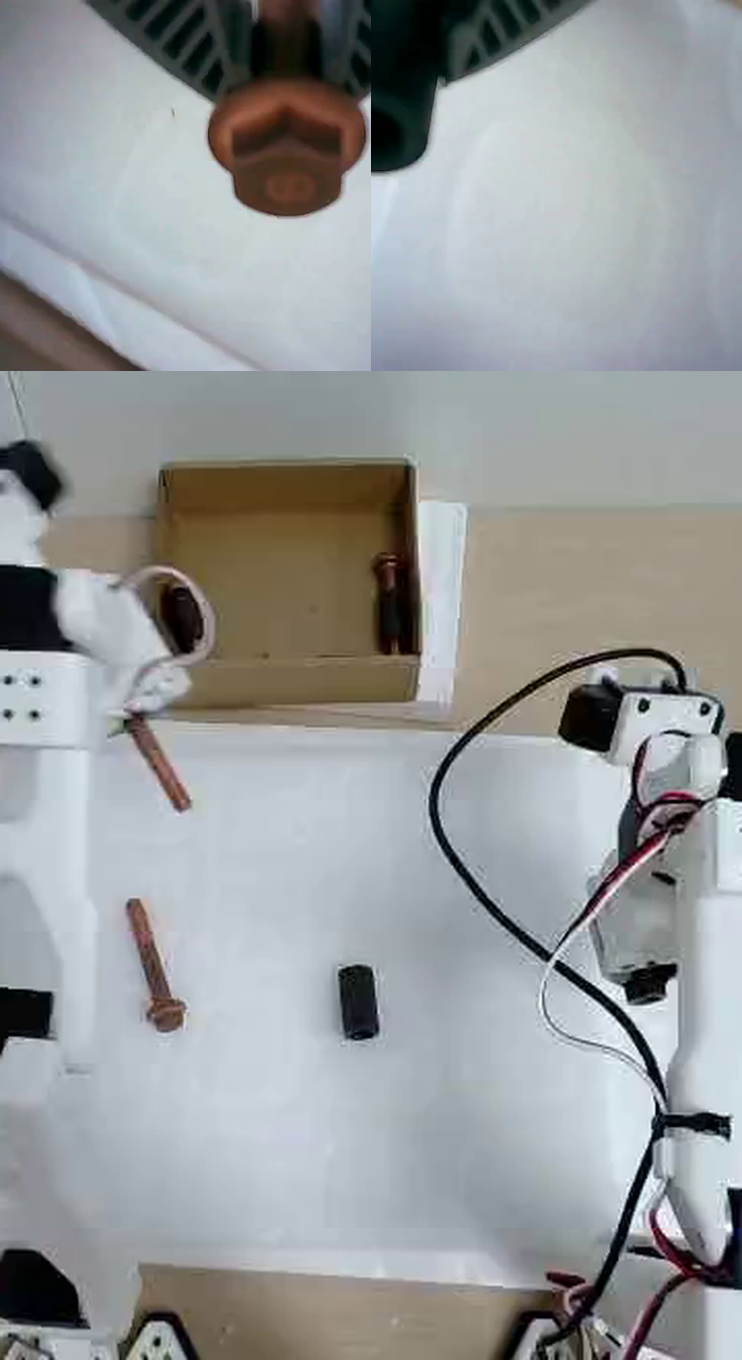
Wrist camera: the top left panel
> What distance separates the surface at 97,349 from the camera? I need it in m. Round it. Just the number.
0.25
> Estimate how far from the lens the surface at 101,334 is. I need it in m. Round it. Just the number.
0.25
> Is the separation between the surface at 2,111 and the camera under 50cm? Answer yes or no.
yes
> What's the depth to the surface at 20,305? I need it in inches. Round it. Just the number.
9
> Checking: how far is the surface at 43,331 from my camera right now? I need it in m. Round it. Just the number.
0.24
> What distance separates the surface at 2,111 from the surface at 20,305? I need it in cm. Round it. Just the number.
13
